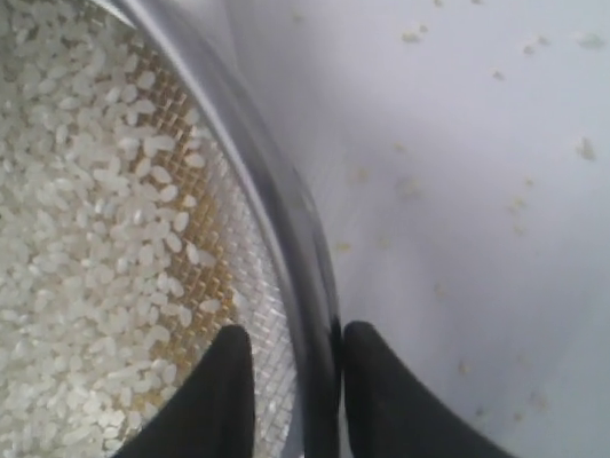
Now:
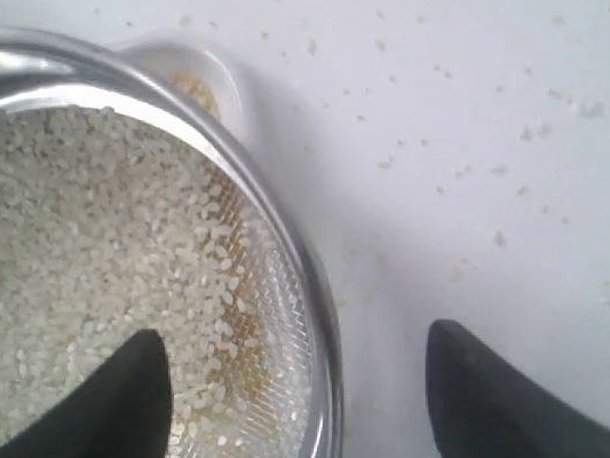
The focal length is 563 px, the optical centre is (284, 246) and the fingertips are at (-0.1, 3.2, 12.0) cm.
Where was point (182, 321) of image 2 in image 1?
[110, 274]
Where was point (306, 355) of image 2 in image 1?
[286, 325]
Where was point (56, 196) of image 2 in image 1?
out of view
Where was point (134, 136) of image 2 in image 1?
out of view
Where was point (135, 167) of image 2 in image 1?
[26, 47]
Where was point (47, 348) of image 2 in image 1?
out of view
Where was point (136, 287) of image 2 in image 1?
[41, 227]
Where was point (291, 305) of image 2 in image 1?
[263, 255]
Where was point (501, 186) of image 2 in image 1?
[595, 67]
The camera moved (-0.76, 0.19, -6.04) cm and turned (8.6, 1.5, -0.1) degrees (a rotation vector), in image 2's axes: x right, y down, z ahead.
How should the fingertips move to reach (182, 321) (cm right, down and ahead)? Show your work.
In image 1: (110, 274)
Lens distortion: small
With the camera's turn undone = (110, 274) rotated by (-8.6, -1.5, 0.1) degrees = (90, 360)
Disparity in x = 90 - 182 = -92 px
Pixels from centre = 90 - 284 = -194 px
Depth = (focal length × move right - pixels from centre × move ahead) / disparity = (563 × (-0.76) - (-194) × (-6.04)) / (-92) = (-427.88 - 1171.76) / (-92) = -1599.64 / (-92) = 17.4 cm
Right of the camera = (x - centre x) × depth / focal length = (182 - 284) × 17.4 / 563 = -3.2 cm
Down from the camera = (y - centre y) × depth / focal length = (321 - 246) × 17.4 / 563 = 2.3 cm
Offset = (right, down, depth) - fingertips = (-3.2, 2.3, 17.4) - (-0.1, 3.2, 12.0) = (-3.1, -0.9, 5.4) cm
If I closed now, would that point be between the fingertips? no
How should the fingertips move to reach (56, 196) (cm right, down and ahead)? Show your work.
In image 1: out of view, so can't triangulate
Estimated depth ≈ 17.9 cm
Right of the camera = (x - centre x) × depth / focal length = (56 - 284) × 17.9 / 563 = -7.2 cm
Down from the camera = (y - centre y) × depth / focal length = (196 - 246) × 17.9 / 563 = -1.6 cm
Offset = (right, down, depth) - fingertips = (-7.2, -1.6, 17.9) - (-0.1, 3.2, 12.0) = (-7.1, -4.8, 5.9) cm
If I closed now, would that point be between the fingertips? no
